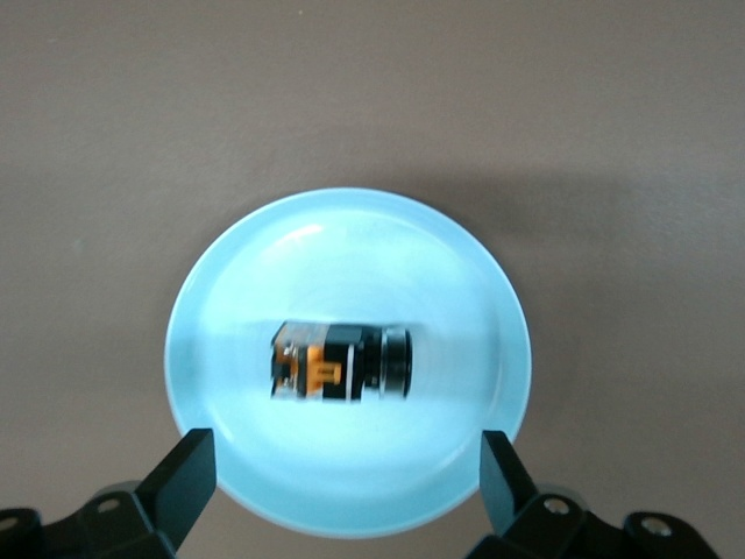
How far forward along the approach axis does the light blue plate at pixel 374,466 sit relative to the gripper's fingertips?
around 8 cm
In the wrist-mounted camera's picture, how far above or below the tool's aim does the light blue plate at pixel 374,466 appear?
5 cm down
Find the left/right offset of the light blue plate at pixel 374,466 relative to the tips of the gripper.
1 cm to the right
